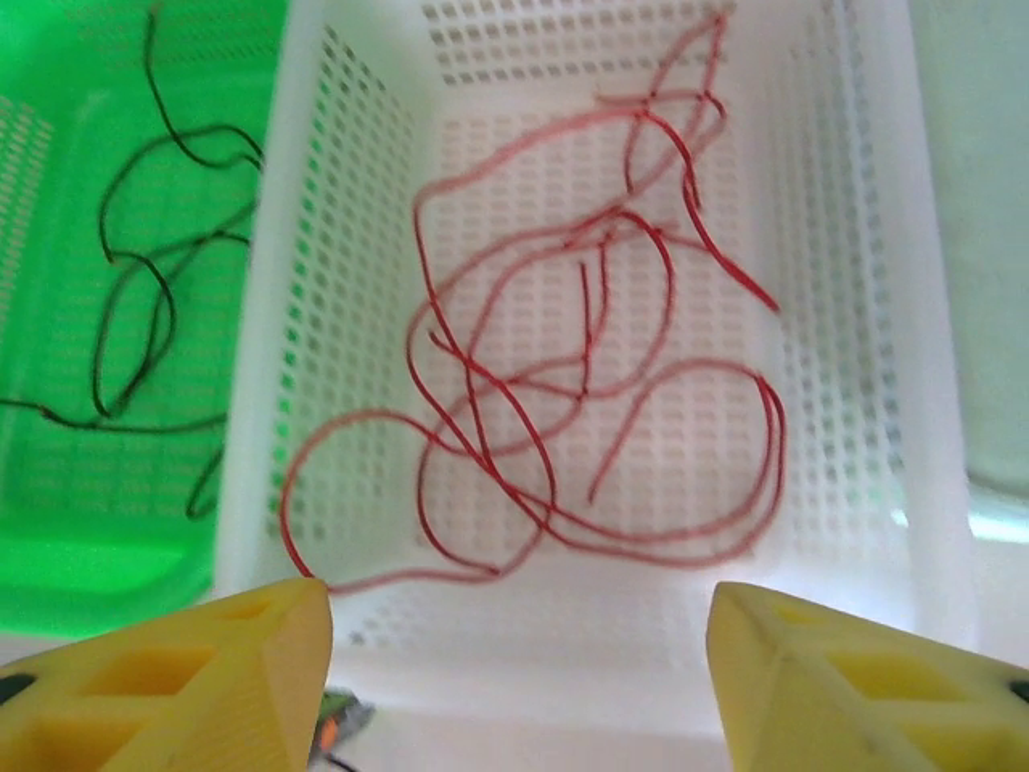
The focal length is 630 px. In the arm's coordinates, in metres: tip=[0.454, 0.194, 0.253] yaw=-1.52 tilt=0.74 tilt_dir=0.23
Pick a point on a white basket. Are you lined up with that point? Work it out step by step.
White basket: pixel (901, 324)
Where the gripper would land if it went straight down: (592, 571)
Offset right in the picture: about 0.115 m
Offset up in the picture: about 0.086 m
Picture right, in the arm's axes = (cos(yaw), sin(yaw)) = (cos(-1.52), sin(-1.52)) = (0.051, -0.999)
Picture up, in the arm's axes = (-sin(yaw), cos(yaw)) = (0.999, 0.051)
Move = offset right * picture right + offset up * picture up = 0.115 * (0.051, -0.999) + 0.086 * (0.999, 0.051) = (0.092, -0.110) m
Goal = tip + move = (0.454, 0.194) + (0.092, -0.110) = (0.546, 0.084) m
Length of the move = sqrt(0.092^2 + (-0.110)^2) = 0.143 m
Lined up (within 0.02 m)? 0.143 >= 0.02, so no
